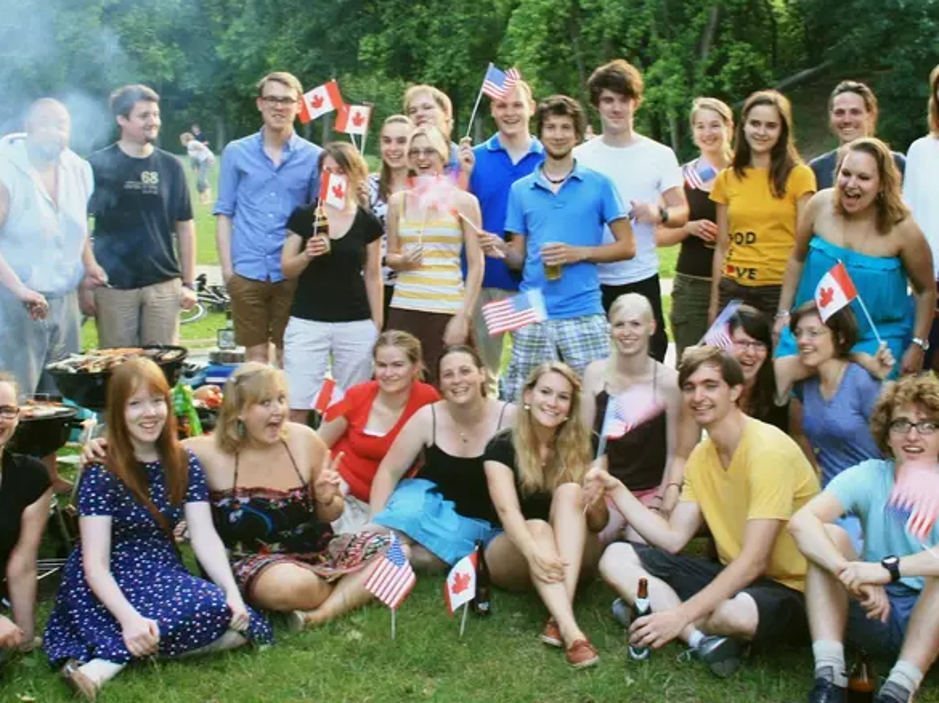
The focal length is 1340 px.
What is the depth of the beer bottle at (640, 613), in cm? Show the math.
Edge pixels: (640, 577), (639, 660)
Actual size ~ 28.2 cm
Size in the image = sqrt((640 - 639)**2 + (660 - 577)**2) = 83 px
Distance from the camera = focal length * actual size / size in the image = 1340 * 28.2 / 83 = 455.3 cm
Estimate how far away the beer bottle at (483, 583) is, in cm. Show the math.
Edge pixels: (482, 541), (482, 616)
Actual size ~ 27.5 cm
Size in the image = 616 - 541 = 75 px
Distance from the camera = focal length * actual size / size in the image = 1340 * 27.5 / 75 = 491.3 cm
